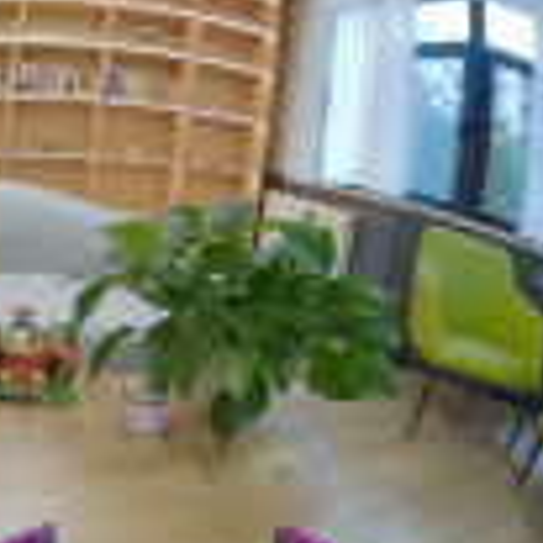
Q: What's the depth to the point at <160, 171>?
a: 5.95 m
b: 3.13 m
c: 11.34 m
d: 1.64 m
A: b
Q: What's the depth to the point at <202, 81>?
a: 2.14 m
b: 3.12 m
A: b
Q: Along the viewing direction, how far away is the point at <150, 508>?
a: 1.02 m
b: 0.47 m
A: b
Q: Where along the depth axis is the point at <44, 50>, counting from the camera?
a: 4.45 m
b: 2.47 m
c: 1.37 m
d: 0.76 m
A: b
